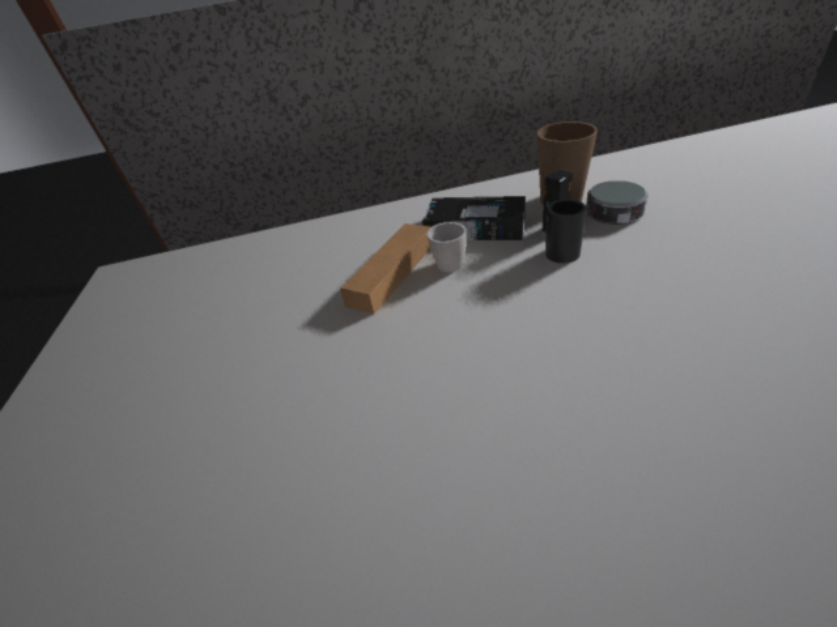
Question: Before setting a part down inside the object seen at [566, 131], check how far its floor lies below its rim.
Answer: 10.7 cm

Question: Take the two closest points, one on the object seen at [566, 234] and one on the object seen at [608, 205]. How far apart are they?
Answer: 7.7 cm

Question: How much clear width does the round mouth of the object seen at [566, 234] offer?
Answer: 4.0 cm

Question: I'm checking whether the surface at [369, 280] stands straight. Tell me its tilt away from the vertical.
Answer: 90 degrees

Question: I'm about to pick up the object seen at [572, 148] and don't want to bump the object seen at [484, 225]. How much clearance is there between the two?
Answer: 3.9 cm

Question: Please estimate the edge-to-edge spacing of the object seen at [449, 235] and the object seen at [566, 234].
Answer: 10.8 cm

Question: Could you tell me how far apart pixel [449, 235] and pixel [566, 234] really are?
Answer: 16.1 cm

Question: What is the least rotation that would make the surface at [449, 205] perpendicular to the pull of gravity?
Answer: 0 degrees

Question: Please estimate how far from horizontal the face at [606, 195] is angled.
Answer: 1 degree

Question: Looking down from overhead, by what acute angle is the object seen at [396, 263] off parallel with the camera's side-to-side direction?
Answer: 62 degrees

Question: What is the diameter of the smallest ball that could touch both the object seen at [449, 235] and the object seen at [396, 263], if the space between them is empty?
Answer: 2.3 cm

